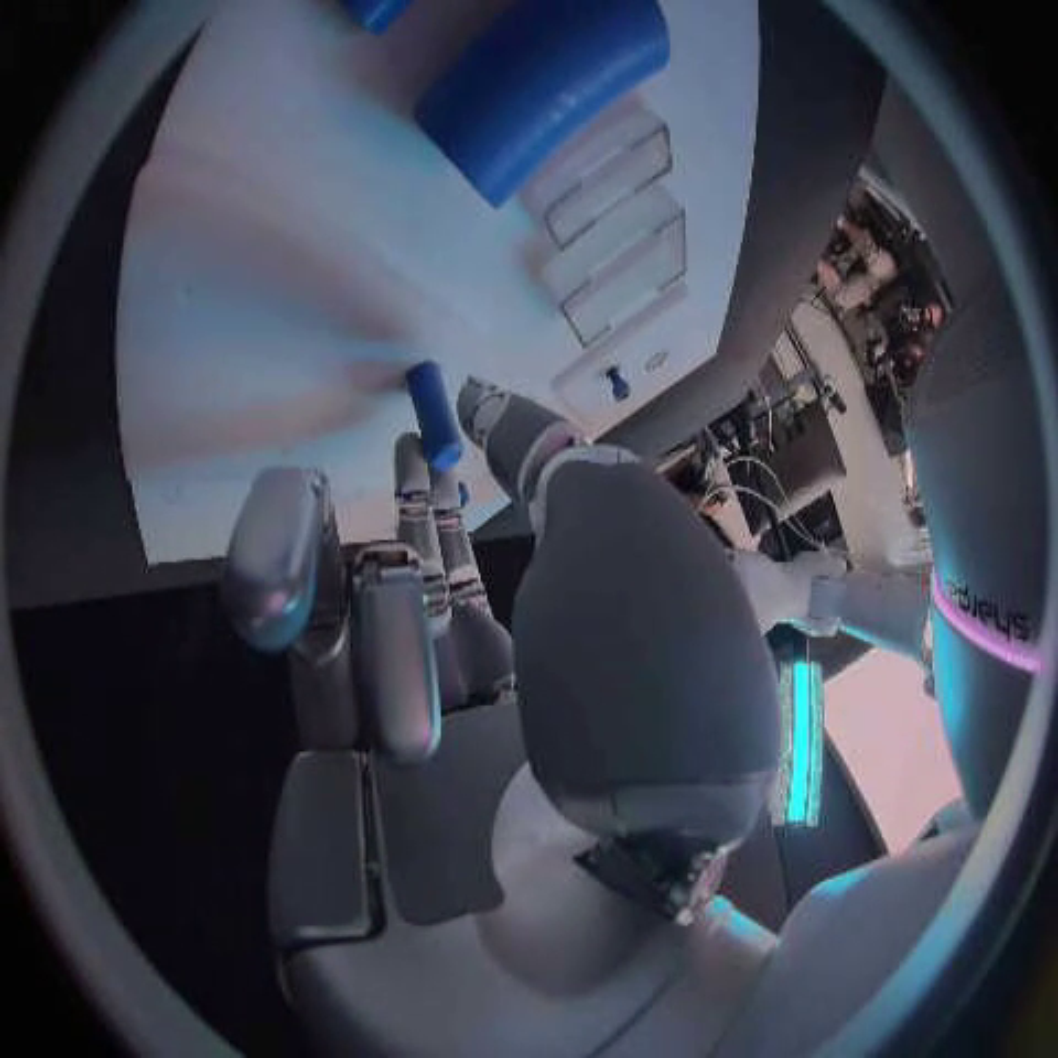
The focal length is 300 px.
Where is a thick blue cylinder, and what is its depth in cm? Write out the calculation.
Position in the image: (441, 446)
Edge pixels: (421, 362), (448, 467)
Size in the image = √((448 − 421)² + (467 − 362)²) = 108 px
Real size ≈ 4.3 cm
Distance = focal length × real size / size in the image = 300 × 4.3 / 108 = 11.9 cm
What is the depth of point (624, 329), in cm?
17.5
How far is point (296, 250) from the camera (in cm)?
6.1
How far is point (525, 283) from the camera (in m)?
0.120
